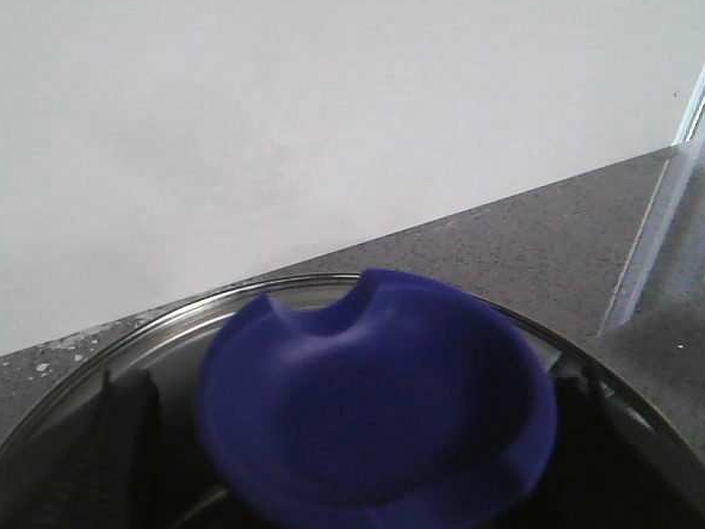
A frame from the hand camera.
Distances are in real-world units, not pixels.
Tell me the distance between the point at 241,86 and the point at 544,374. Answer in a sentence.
The distance separating the point at 241,86 and the point at 544,374 is roughly 29.8 cm.
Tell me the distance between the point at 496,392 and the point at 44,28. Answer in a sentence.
The distance separating the point at 496,392 and the point at 44,28 is roughly 28.5 cm.
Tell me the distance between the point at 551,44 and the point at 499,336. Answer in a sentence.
The distance separating the point at 551,44 and the point at 499,336 is roughly 42.1 cm.
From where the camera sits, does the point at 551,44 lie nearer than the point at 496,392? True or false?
False.
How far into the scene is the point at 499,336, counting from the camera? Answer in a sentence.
The distance from the camera to the point at 499,336 is 10.7 cm.
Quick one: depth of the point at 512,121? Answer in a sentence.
The point at 512,121 lies at roughly 48.7 cm from the camera.
